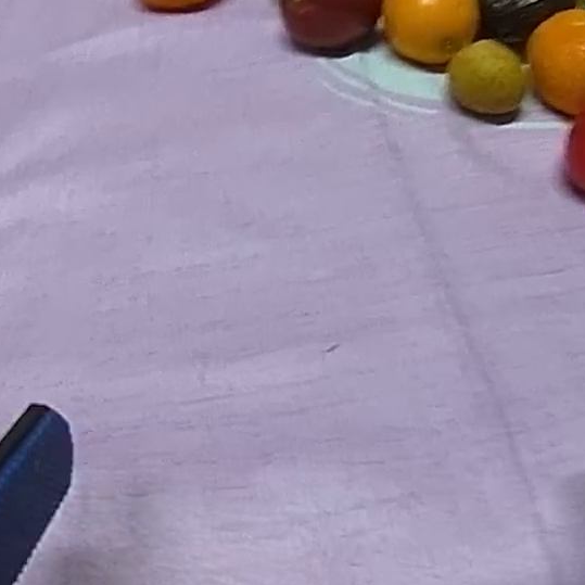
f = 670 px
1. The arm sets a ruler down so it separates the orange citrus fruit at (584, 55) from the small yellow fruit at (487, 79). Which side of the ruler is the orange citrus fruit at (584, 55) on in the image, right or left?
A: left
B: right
B: right
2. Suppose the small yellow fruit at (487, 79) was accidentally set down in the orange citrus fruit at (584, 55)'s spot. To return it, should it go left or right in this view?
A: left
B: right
A: left
